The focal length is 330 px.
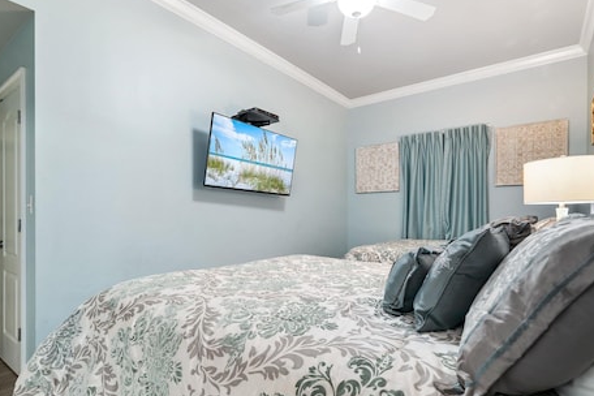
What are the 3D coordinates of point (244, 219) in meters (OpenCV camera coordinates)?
(-0.51, 0.23, 3.29)

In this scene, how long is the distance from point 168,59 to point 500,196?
354 cm

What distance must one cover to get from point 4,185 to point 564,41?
4923 mm

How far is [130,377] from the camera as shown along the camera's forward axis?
114 cm

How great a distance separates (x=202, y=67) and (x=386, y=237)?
2.93 m

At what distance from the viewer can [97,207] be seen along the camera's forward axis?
228cm

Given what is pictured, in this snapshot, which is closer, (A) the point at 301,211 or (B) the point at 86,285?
(B) the point at 86,285

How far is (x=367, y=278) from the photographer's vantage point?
5.58 feet

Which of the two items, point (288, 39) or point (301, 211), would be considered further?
point (301, 211)

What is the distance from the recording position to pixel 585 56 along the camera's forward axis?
10.2 ft

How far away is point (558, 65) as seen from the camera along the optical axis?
10.7ft

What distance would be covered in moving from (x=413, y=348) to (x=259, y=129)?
274 cm

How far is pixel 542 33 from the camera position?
294 cm

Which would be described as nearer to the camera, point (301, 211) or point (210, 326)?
point (210, 326)

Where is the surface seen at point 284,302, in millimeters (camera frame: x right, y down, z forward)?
(-42, 392, 1197)

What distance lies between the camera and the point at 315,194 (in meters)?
4.21

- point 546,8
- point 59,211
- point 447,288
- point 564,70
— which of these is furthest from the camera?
point 564,70

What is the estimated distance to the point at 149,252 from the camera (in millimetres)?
2539

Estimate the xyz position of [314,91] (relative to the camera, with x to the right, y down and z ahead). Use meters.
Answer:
(0.24, -1.32, 4.22)

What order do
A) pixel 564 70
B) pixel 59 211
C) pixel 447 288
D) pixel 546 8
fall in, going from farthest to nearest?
pixel 564 70 > pixel 546 8 > pixel 59 211 > pixel 447 288

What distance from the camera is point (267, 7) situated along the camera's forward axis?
2.82 m

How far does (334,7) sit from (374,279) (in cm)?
222

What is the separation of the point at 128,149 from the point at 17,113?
668 millimetres
